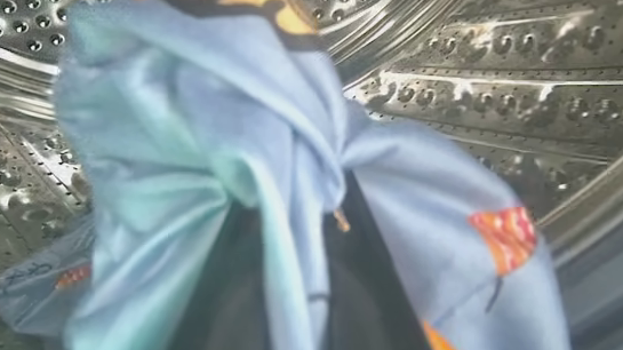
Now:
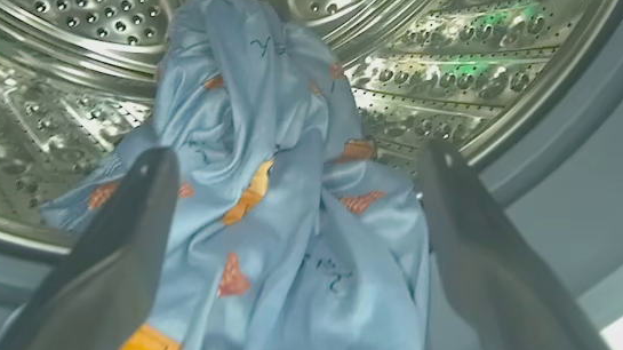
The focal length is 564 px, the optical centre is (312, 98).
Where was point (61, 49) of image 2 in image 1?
[23, 78]
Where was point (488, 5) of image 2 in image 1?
[528, 11]
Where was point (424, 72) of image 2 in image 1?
[452, 92]
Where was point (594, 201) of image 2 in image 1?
out of view
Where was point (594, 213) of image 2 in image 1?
out of view
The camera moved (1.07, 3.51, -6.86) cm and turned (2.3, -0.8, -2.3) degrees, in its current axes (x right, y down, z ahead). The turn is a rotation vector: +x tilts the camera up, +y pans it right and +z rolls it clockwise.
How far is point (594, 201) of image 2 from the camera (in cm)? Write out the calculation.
Match in image 1: out of view, so can't triangulate
Depth: about 19.9 cm
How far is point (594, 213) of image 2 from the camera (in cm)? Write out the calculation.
Match in image 1: out of view, so can't triangulate
Depth: about 19.8 cm
